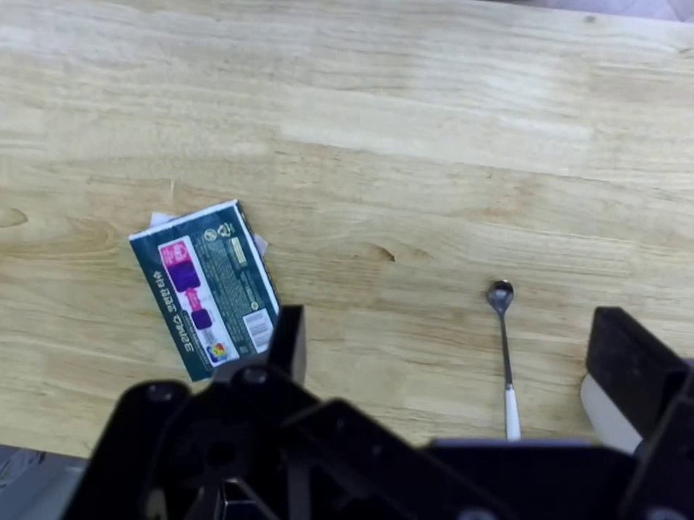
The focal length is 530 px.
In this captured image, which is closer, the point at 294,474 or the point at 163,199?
the point at 294,474

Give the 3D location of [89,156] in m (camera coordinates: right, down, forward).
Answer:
(-0.253, -0.102, 0.524)

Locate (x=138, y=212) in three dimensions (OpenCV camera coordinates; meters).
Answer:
(-0.208, -0.047, 0.530)

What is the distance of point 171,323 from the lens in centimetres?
52.1

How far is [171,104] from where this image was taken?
50.5 centimetres

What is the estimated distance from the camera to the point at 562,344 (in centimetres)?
51.7

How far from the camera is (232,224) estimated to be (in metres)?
0.501

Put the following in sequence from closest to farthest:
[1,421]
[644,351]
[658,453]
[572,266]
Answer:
1. [658,453]
2. [644,351]
3. [572,266]
4. [1,421]

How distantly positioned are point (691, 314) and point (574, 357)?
0.113 meters

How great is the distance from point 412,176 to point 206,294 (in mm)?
225

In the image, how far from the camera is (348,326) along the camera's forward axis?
0.534m

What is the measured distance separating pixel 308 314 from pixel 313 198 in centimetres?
11.7

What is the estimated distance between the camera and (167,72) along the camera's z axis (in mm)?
499

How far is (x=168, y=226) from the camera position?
1.655ft

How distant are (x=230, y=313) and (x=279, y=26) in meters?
0.269

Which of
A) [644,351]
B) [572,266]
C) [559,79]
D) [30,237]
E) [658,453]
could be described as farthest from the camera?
[30,237]

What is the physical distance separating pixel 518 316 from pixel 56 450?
52.8 cm

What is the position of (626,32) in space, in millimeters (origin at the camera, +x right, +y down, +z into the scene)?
(238, -194, 452)

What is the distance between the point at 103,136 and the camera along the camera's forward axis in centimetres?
51.8

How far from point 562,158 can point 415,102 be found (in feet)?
0.466

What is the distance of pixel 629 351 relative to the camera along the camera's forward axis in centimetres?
13.6

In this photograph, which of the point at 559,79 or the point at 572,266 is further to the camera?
the point at 572,266

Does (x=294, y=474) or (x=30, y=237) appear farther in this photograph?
(x=30, y=237)
